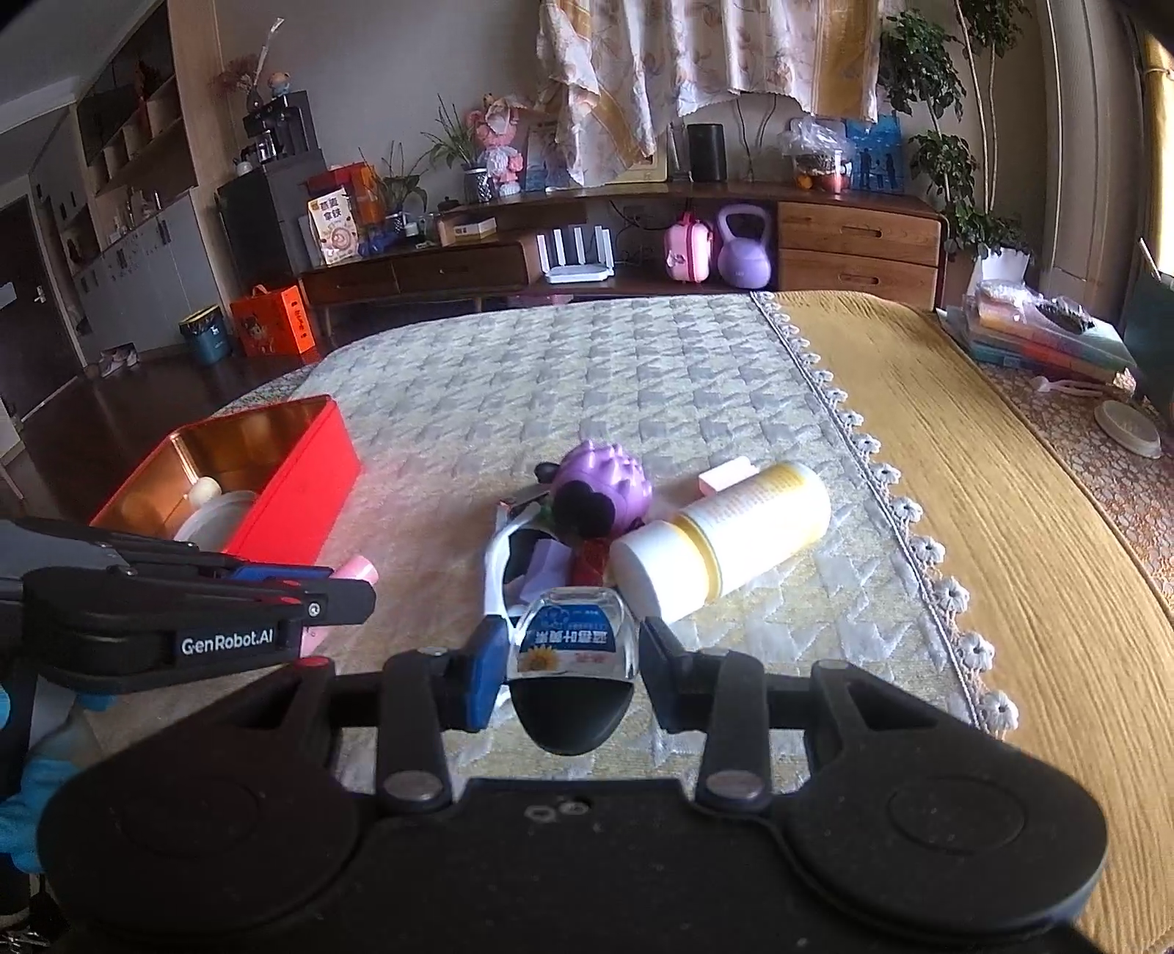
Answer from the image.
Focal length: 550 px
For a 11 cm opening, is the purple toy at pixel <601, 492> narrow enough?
yes

